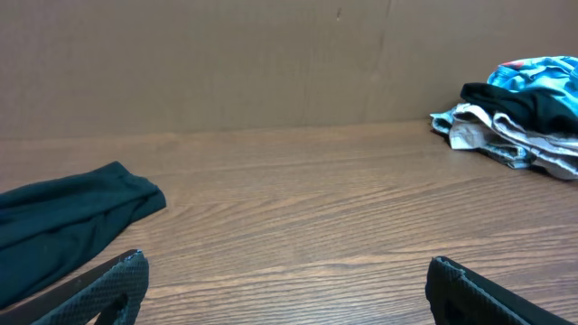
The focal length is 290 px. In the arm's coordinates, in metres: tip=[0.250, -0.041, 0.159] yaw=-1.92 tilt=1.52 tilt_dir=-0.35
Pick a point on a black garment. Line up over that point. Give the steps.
Black garment: pixel (65, 215)
Spot straight below the gripper: below the picture
Gap right in the picture ~ -0.244 m
Gap up in the picture ~ 0.187 m
Picture right, in the arm's axes = (cos(yaw), sin(yaw)) = (cos(-1.92), sin(-1.92)) = (-0.342, -0.940)
Picture up, in the arm's axes = (-sin(yaw), cos(yaw)) = (0.940, -0.342)
Move = gap right * picture right + gap up * picture up = -0.244 * (-0.342, -0.940) + 0.187 * (0.940, -0.342) = (0.259, 0.165) m
Target = tip + move = (0.250, -0.041) + (0.259, 0.165) = (0.509, 0.124) m
Length of the move = sqrt(0.259**2 + 0.165**2) = 0.307 m
Lined up before the move (within 0.02 m)? 0.307 >= 0.02, so no
